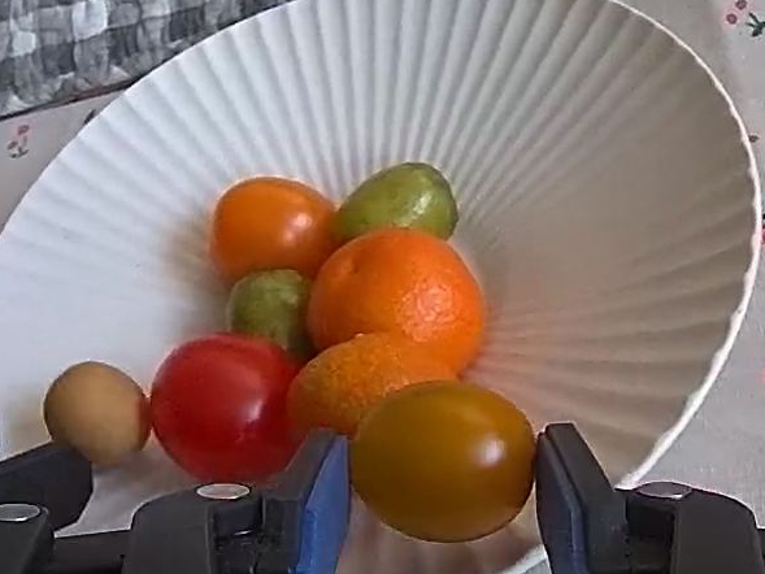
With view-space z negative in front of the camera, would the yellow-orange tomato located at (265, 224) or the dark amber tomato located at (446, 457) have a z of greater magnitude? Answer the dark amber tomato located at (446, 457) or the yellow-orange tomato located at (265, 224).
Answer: The yellow-orange tomato
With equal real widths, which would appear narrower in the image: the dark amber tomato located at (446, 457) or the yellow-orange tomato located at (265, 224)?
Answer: The yellow-orange tomato
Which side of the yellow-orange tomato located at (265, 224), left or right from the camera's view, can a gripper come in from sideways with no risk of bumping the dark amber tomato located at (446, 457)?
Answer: Left
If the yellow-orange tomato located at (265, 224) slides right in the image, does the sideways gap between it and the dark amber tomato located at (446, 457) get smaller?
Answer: Yes
